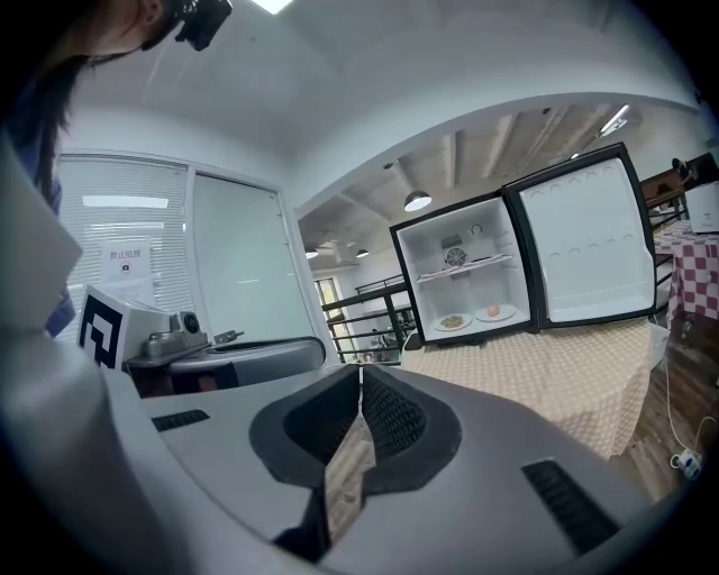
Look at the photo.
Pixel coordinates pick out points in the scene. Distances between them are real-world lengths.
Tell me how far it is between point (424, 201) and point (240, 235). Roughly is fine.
About 9 feet.
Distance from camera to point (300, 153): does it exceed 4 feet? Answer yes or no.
Yes.
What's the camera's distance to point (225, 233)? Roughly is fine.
About 4 feet.
